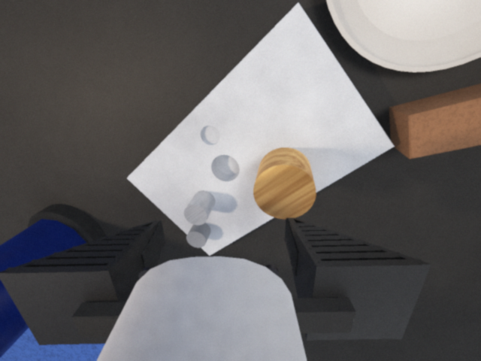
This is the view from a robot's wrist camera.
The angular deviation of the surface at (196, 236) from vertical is 89°.
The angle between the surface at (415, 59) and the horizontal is 30°.
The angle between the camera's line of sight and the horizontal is 62°.
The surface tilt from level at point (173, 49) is 0°.
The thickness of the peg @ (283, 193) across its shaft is 4 cm.
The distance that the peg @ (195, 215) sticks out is 2 cm.
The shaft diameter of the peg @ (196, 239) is 2 cm.
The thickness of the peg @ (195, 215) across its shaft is 2 cm.
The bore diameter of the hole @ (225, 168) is 2 cm.
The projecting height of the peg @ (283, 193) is 3 cm.
